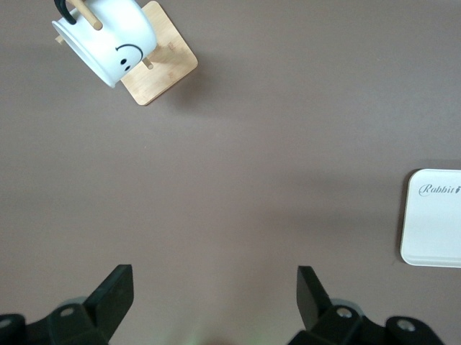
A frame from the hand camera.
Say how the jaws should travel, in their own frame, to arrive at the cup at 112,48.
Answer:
left by 0.131 m, then up by 0.197 m, then forward by 0.178 m
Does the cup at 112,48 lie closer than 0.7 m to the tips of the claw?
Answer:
yep
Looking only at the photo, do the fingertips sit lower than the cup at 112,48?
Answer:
yep
